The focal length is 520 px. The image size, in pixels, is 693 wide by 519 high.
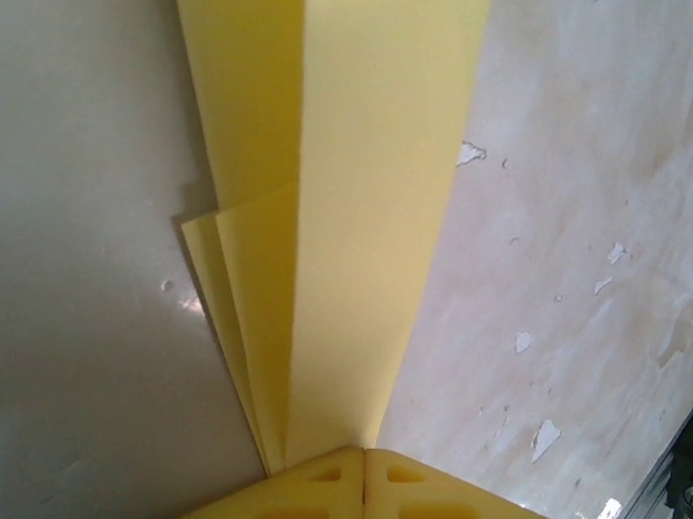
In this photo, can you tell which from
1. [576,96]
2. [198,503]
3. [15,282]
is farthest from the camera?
[576,96]

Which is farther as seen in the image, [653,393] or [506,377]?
[653,393]

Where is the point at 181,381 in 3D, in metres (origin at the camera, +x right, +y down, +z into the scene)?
(-0.021, 0.016, 0.066)

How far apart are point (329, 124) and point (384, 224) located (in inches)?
0.76

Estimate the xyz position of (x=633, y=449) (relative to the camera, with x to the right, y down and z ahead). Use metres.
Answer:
(0.122, 0.080, 0.213)

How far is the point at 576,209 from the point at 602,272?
30 millimetres

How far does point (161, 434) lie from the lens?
0.066 m

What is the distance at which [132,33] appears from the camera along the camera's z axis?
0.053 meters

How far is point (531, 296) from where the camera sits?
4.74 inches

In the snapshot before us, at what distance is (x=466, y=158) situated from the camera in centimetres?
9.3

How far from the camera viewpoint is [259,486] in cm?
7.5

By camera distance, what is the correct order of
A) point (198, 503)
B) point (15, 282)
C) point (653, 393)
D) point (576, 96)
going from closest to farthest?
point (15, 282), point (198, 503), point (576, 96), point (653, 393)

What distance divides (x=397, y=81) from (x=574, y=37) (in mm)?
59

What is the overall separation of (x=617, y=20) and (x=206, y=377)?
0.375 feet

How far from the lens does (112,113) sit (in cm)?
5.4

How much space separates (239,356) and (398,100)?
0.040 metres

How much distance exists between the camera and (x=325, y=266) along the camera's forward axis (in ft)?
0.223

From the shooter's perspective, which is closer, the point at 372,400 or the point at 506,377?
the point at 372,400

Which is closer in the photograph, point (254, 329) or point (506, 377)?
point (254, 329)

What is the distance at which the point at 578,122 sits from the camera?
0.115 metres

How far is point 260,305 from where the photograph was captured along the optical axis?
0.215ft

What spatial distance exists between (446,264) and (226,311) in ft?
0.149

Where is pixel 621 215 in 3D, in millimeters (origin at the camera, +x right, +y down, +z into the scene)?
(77, -12, 143)
